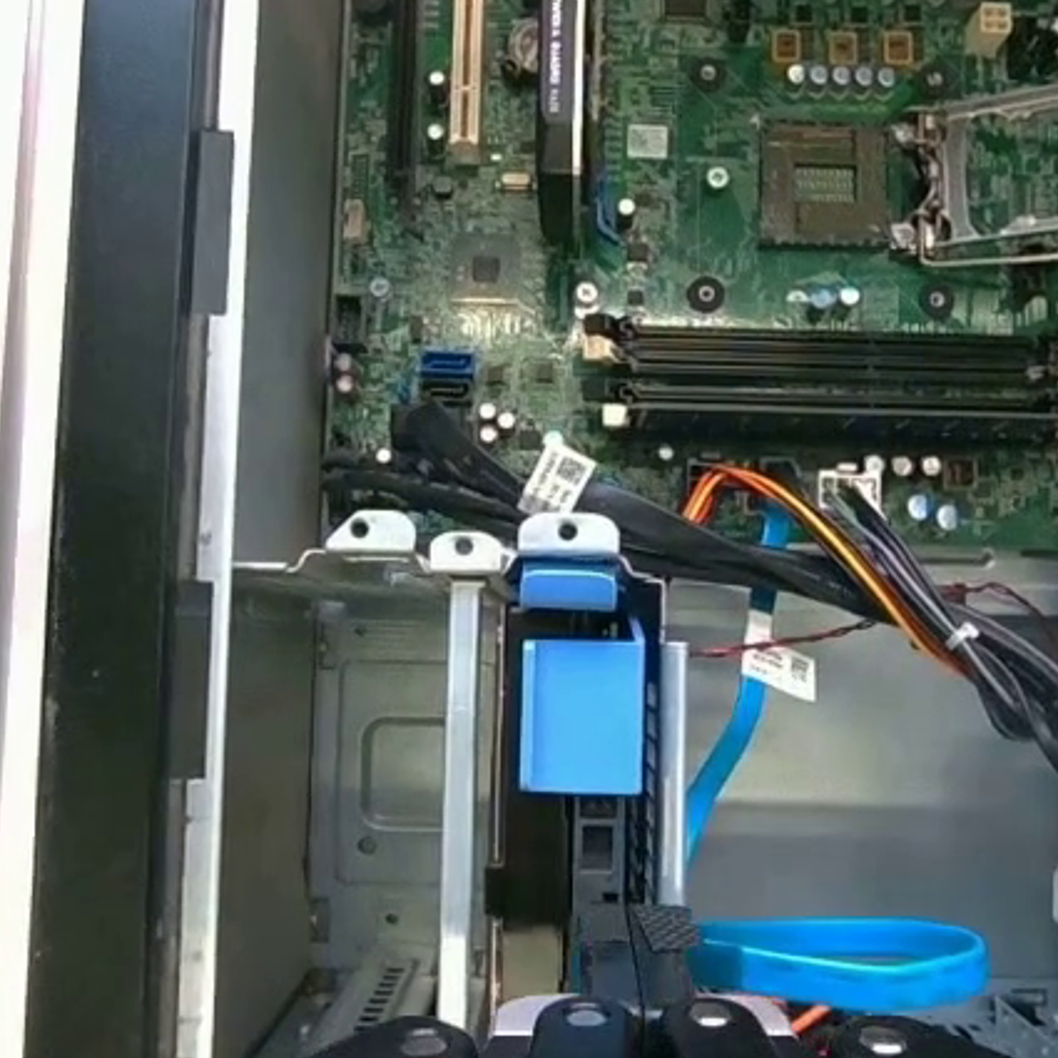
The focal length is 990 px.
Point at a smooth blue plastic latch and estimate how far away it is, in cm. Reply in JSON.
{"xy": [581, 725], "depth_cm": 16.9}
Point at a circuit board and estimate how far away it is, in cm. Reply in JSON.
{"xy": [748, 70], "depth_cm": 32.5}
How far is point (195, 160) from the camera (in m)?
0.161
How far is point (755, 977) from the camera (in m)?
0.161
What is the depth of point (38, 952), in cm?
15.0
